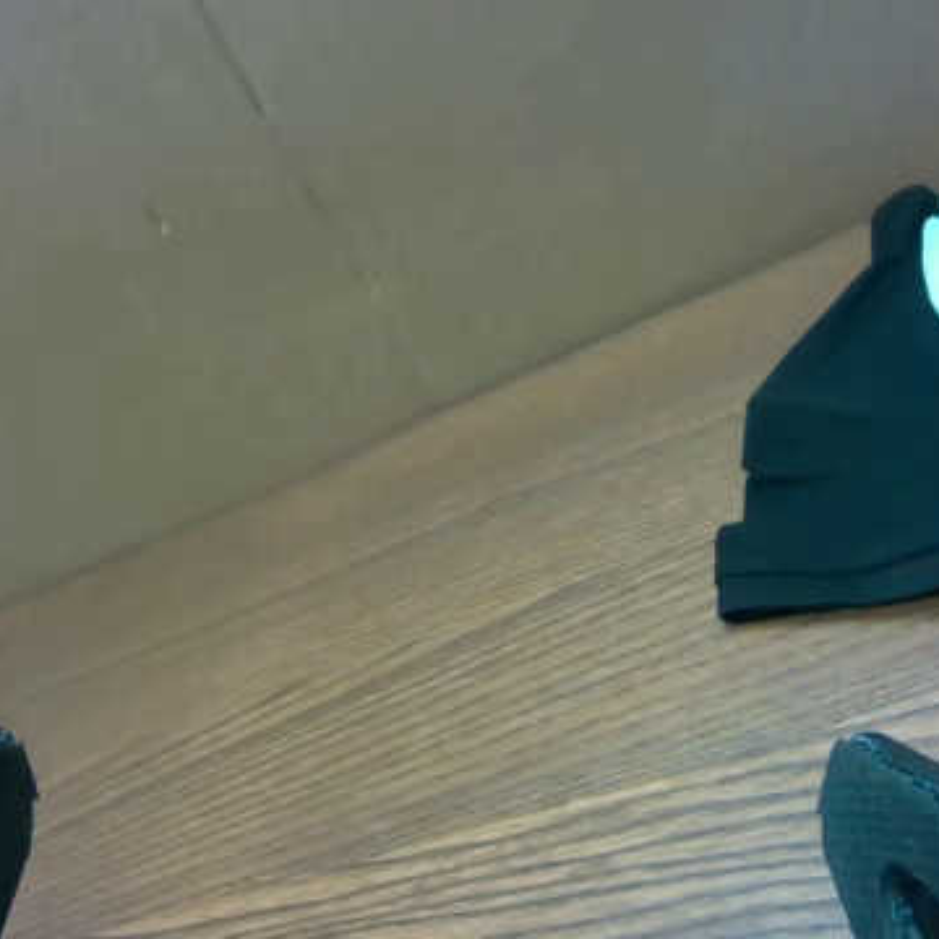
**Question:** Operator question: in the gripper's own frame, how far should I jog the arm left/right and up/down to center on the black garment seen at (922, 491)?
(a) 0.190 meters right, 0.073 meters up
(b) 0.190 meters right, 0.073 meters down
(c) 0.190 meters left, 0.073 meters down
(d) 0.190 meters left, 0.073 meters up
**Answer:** b

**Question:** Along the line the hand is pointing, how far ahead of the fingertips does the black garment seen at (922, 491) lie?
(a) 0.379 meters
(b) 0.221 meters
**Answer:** b

